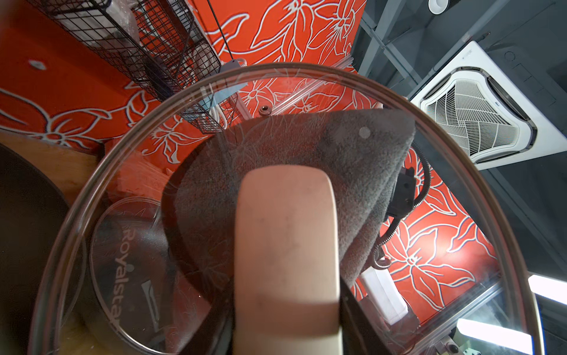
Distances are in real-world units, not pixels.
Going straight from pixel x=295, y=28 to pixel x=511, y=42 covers one hundred eighty-eight centimetres.
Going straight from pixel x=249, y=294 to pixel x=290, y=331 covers two centimetres.
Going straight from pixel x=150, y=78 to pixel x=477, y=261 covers one hundred fourteen centimetres.
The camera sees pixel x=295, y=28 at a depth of fifty-nine centimetres.
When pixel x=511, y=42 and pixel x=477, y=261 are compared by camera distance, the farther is pixel x=511, y=42.
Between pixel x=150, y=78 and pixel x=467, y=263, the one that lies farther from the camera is pixel x=467, y=263.
